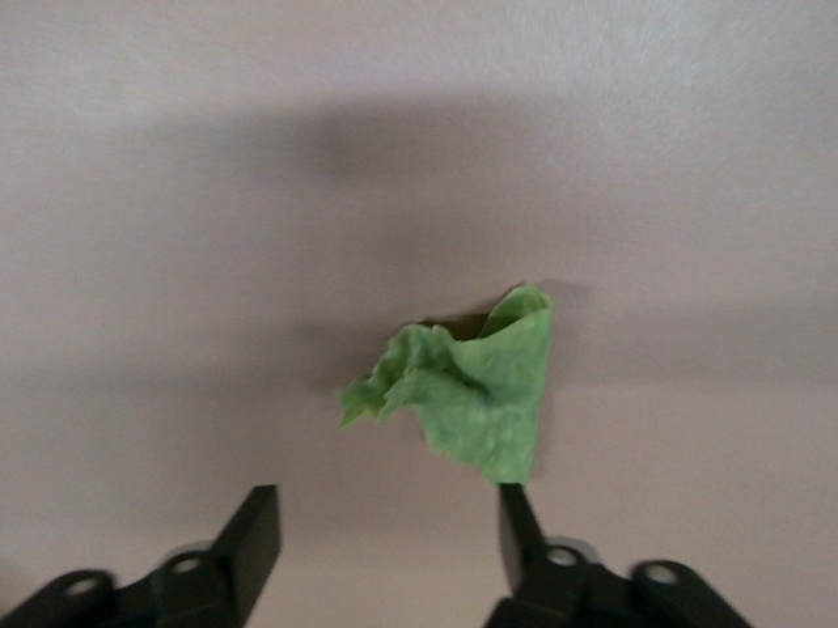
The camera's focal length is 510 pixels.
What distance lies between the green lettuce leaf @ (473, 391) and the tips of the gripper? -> 85 millimeters.
